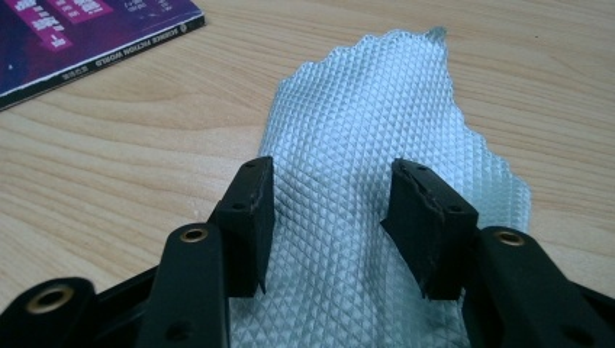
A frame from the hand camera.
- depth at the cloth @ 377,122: 0.107m
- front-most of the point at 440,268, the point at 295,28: the point at 440,268
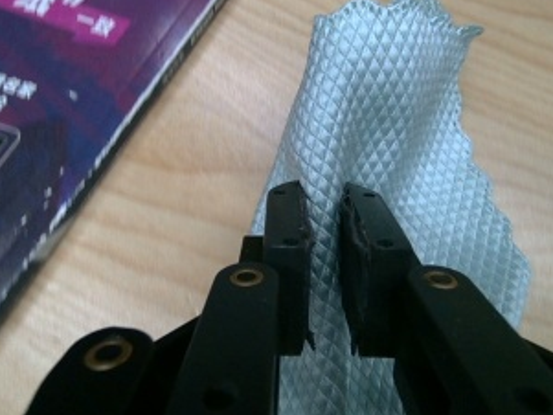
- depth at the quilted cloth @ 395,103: 0.094m
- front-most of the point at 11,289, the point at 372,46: the point at 372,46
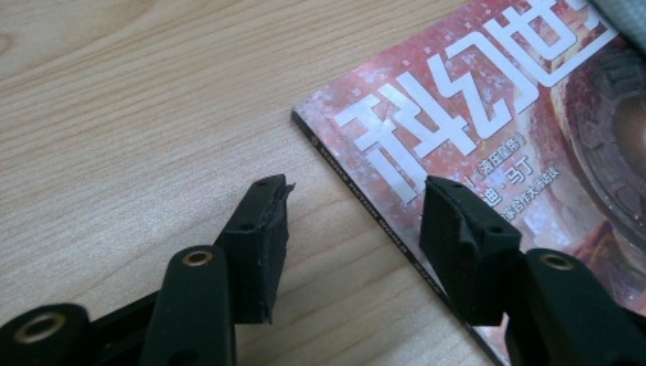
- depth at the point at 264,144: 0.120m
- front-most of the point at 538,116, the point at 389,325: the point at 389,325
